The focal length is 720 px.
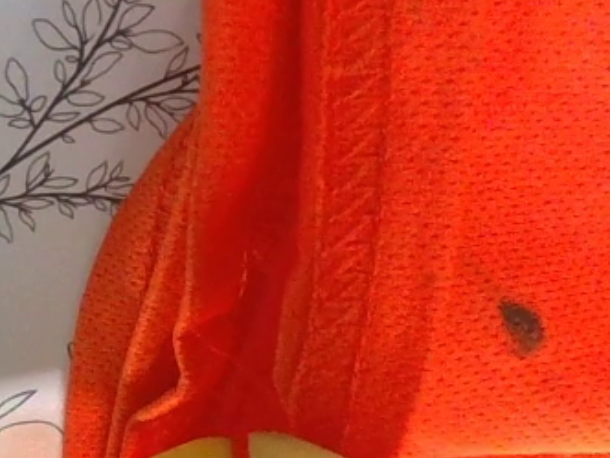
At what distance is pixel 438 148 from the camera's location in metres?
0.08

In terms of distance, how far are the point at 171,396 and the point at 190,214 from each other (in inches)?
1.05

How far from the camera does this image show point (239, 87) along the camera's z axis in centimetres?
8.5

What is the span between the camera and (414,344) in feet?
0.29

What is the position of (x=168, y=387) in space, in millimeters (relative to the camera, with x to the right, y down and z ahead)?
(-20, 22, 101)

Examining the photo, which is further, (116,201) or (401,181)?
(116,201)

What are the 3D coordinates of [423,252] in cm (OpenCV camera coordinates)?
(1.4, 0.3, 8.5)

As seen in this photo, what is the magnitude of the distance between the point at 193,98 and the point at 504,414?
61 millimetres

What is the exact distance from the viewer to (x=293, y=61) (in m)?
0.09

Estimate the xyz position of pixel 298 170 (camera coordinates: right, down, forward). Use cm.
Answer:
(-0.1, -0.8, 9.3)

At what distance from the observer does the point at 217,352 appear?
9.8 centimetres

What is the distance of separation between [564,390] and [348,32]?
0.184 feet

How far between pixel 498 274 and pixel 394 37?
0.112 feet

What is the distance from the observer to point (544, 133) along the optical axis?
9.3cm

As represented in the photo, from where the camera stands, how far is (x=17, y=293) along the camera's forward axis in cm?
10.3

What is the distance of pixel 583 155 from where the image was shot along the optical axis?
95 millimetres

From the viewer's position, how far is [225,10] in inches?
3.23

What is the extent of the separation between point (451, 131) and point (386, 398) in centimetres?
3.3

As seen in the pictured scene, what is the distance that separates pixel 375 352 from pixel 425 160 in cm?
2.3
